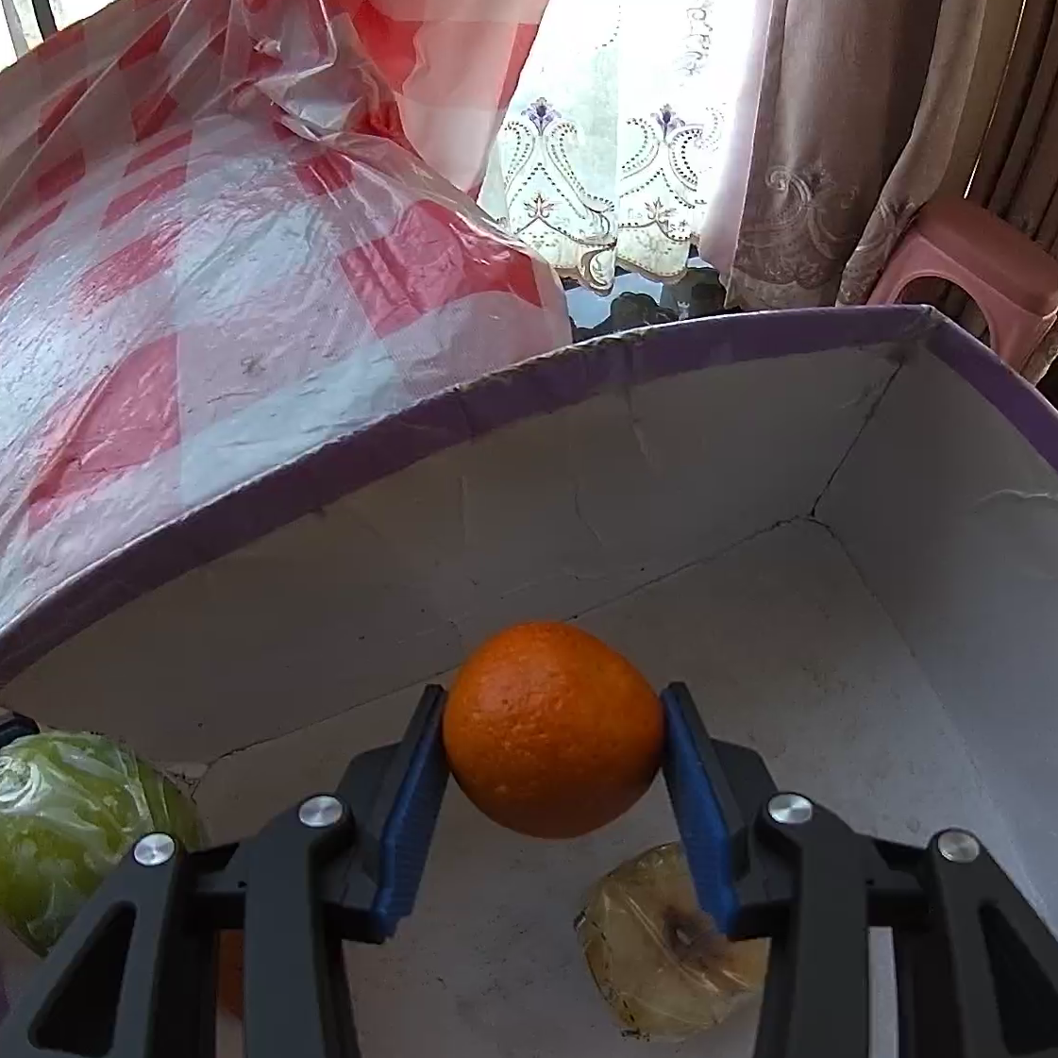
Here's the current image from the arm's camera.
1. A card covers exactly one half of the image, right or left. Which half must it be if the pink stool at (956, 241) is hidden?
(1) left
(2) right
2
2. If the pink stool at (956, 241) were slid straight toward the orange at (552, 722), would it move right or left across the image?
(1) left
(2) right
1
